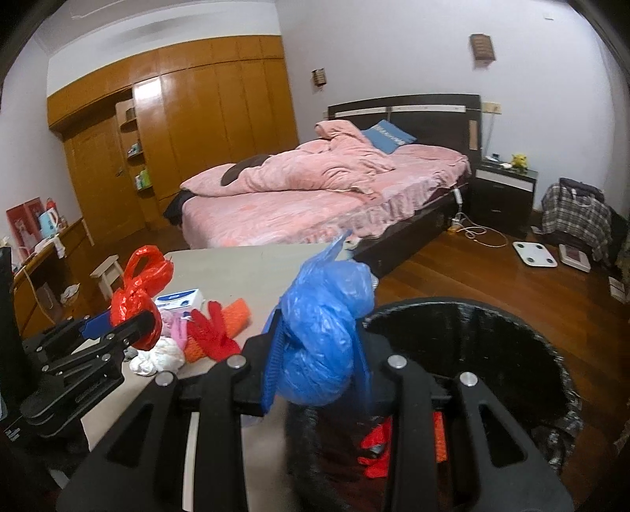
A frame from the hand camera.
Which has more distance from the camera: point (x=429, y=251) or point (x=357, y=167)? point (x=429, y=251)
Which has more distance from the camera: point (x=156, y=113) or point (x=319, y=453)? point (x=156, y=113)
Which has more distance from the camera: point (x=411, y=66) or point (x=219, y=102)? point (x=219, y=102)
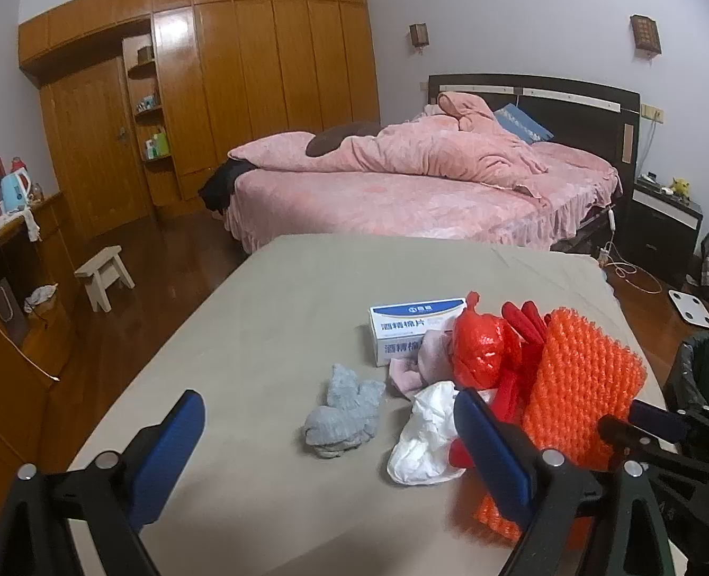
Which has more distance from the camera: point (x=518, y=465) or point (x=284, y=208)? point (x=284, y=208)
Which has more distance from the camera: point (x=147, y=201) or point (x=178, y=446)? point (x=147, y=201)
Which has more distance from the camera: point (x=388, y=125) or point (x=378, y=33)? point (x=378, y=33)
